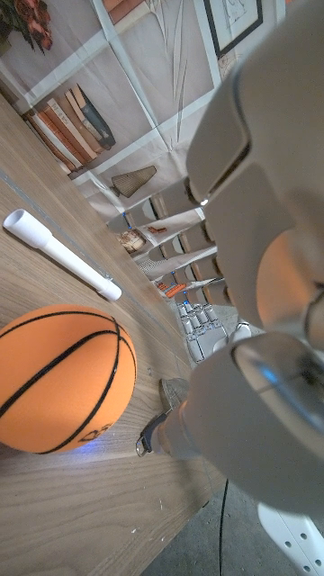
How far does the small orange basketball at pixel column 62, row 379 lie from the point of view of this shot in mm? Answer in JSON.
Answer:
{"value_mm": 130}
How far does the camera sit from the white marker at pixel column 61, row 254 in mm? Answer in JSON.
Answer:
{"value_mm": 315}
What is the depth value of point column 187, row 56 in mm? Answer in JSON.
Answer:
{"value_mm": 415}
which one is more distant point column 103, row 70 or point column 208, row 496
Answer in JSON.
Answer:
{"value": "point column 208, row 496"}
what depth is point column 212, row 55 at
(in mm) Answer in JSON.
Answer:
{"value_mm": 423}
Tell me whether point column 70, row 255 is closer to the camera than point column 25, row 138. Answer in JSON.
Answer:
{"value": true}
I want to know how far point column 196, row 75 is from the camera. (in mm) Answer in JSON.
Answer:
{"value_mm": 441}
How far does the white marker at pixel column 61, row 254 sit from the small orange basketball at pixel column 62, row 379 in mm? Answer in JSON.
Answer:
{"value_mm": 237}
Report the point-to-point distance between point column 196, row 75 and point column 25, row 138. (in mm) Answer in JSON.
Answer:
{"value_mm": 365}
